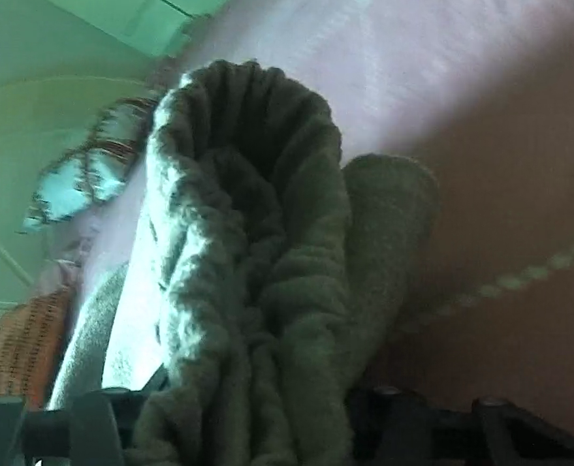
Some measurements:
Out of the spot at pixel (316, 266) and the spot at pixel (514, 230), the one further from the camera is the spot at pixel (514, 230).
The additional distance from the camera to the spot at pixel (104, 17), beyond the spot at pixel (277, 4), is 1178 mm.
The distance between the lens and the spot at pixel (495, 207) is 153 mm.
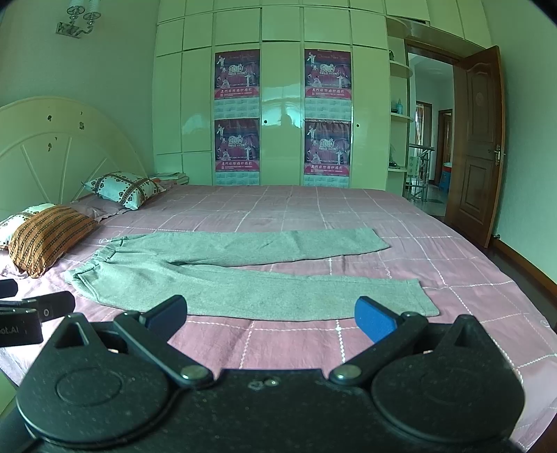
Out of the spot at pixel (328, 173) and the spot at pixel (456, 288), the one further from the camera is the spot at pixel (328, 173).
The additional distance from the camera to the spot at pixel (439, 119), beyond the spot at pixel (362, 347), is 3997 mm.
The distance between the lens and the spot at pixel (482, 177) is 1808 mm.
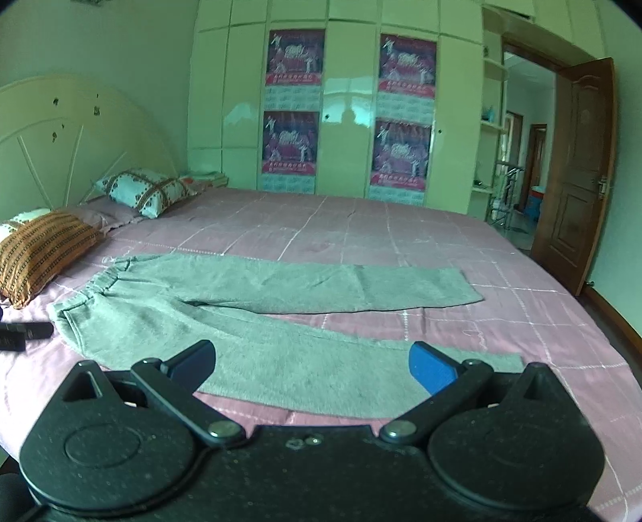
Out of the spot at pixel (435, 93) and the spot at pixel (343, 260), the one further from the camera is the spot at pixel (435, 93).
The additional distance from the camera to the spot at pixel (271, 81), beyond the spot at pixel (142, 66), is 474 mm.
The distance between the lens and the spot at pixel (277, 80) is 1609 mm.
